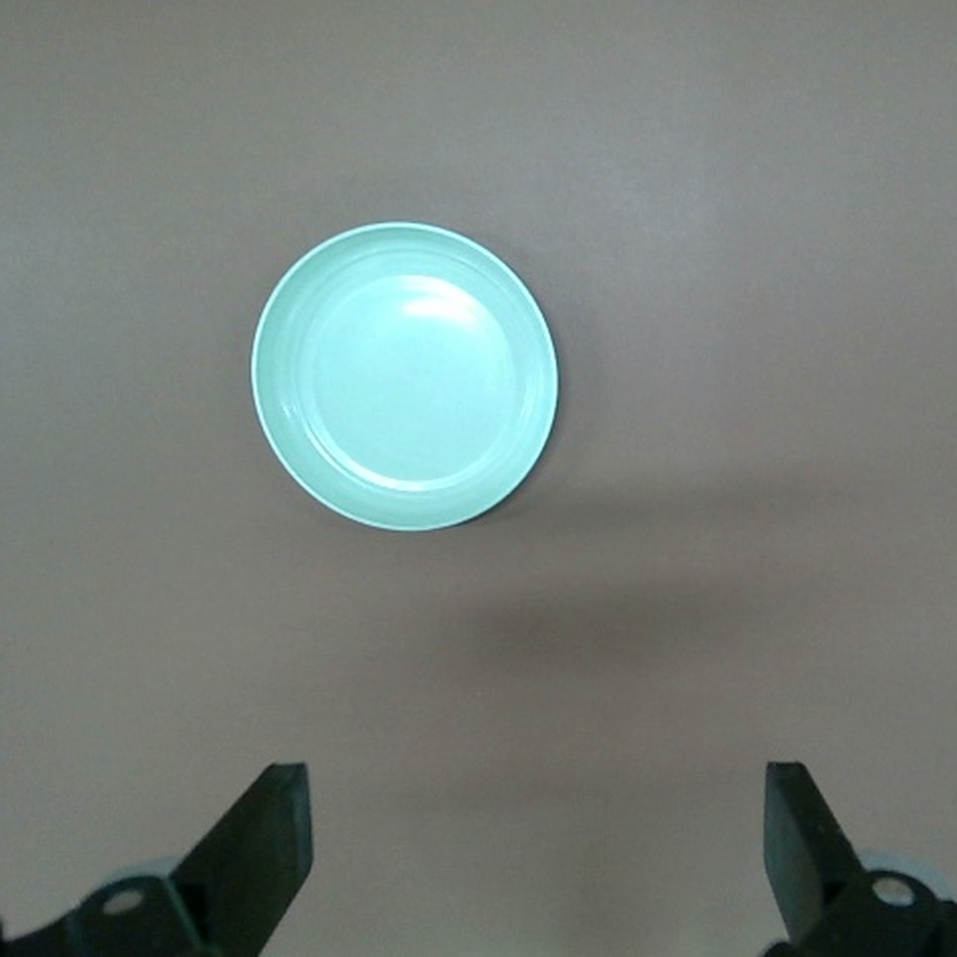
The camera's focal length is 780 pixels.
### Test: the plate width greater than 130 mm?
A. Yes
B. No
A.

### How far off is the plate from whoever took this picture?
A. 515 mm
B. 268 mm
A.

